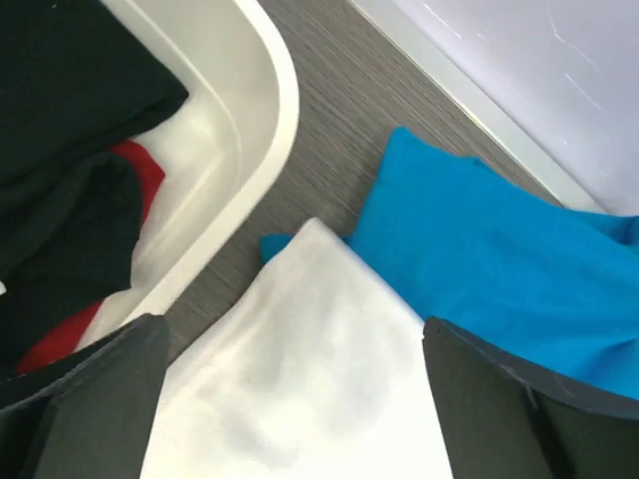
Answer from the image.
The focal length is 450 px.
Tell the distance of the fingers tips to the white cloth at (x=296, y=437). Use millimeters. Tell me briefly.
Approximately 111 millimetres.

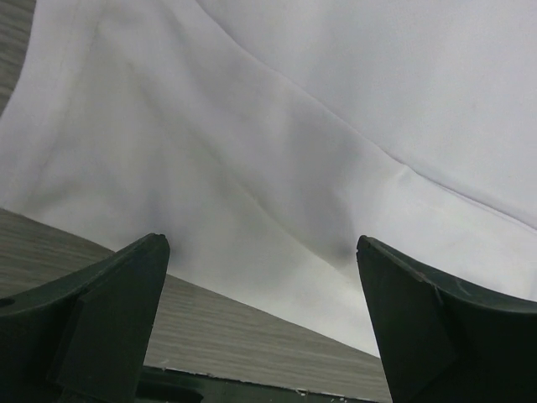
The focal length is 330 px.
Tell the distance of the fingers tips to the white cloth at (x=260, y=132). Use millimeters. Tell me briefly.
Approximately 50 millimetres.

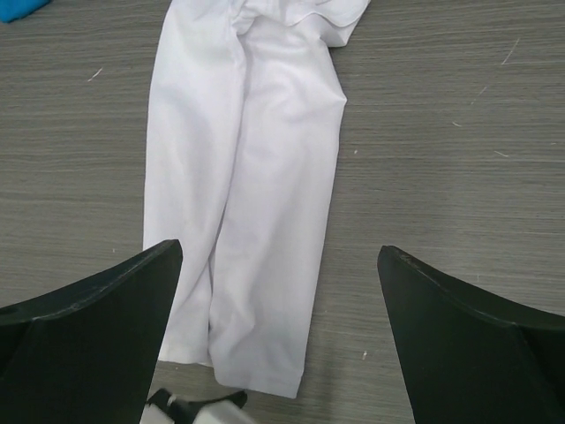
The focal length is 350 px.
Tell the distance of the fingers tips to the white cloth at (x=248, y=99). Use millimeters. Tell me briefly.
Approximately 244 millimetres.

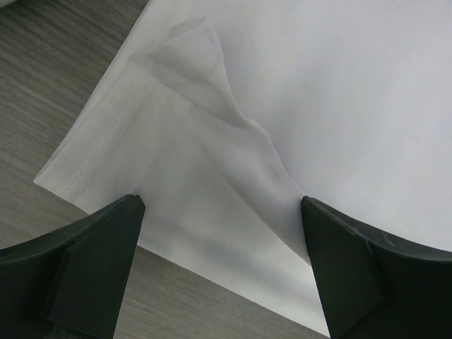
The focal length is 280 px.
Tell the distance of the fingers tips to the white cloth at (x=344, y=80). Use millimeters. Tell me briefly.
Approximately 104 millimetres.

